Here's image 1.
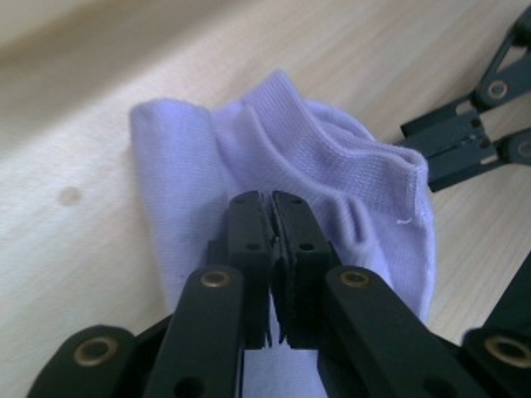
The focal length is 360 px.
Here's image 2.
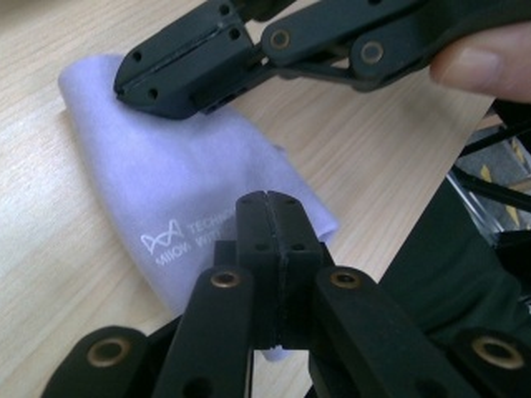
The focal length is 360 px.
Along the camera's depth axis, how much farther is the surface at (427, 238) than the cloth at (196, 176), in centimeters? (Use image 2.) 16.0 cm.
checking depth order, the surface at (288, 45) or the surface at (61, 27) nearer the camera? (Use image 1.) The surface at (61, 27) is nearer the lens.
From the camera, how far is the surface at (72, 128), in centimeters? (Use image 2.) It's 11.7 cm away.
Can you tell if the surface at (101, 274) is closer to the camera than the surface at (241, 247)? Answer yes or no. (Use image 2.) No
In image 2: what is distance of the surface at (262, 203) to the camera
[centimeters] 9.0 cm from the camera.
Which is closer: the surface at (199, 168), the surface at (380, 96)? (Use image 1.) I'd say the surface at (199, 168).
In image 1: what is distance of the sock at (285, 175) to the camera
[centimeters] 10.2 cm, roughly.
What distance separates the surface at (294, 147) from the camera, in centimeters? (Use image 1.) About 10.4 cm.
